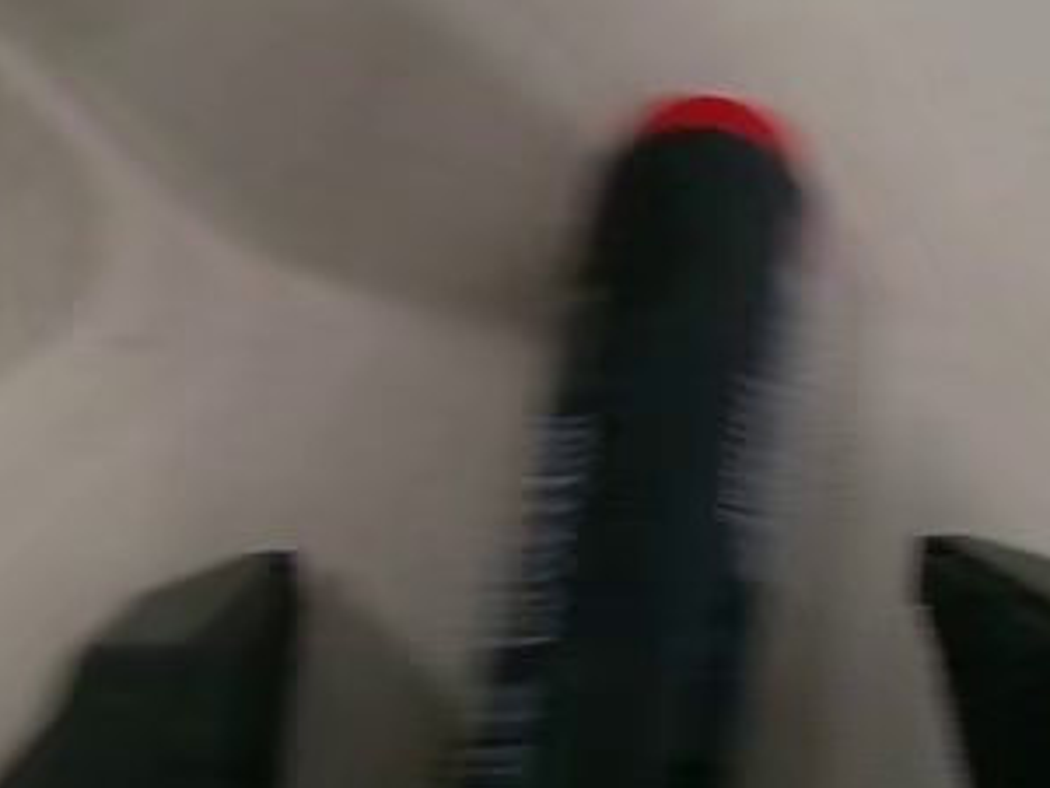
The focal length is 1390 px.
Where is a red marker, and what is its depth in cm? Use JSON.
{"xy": [624, 544], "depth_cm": 9.3}
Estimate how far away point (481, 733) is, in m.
0.091
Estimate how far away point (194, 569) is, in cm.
10.1
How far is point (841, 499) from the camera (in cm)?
10.7
